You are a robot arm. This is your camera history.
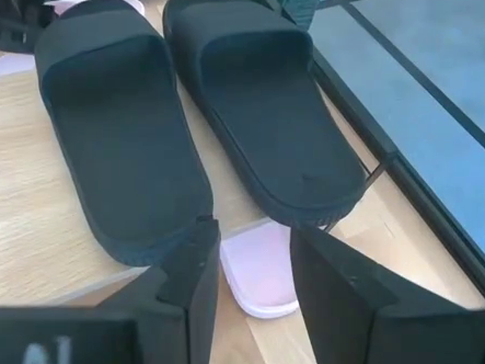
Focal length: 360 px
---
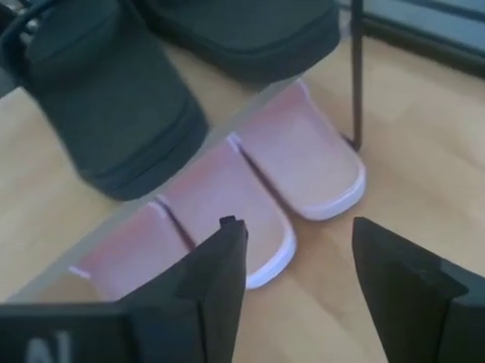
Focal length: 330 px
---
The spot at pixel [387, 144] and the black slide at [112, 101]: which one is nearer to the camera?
black slide at [112, 101]
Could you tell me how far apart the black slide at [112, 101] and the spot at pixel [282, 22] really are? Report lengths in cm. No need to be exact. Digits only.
10
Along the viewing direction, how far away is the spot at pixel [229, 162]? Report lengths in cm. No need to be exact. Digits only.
34
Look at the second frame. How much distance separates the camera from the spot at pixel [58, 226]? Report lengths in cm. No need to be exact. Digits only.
20
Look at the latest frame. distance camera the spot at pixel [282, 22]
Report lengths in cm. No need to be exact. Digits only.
18
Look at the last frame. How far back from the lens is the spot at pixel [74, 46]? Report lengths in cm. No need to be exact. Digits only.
22
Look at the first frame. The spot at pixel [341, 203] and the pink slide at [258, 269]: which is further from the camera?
pink slide at [258, 269]
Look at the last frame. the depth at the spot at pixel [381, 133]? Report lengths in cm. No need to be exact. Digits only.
33
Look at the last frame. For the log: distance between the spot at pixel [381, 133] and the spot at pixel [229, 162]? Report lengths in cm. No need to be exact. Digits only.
16
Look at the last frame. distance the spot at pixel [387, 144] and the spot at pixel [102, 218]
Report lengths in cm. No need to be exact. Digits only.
27
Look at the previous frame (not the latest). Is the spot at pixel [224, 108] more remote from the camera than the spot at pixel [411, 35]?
No
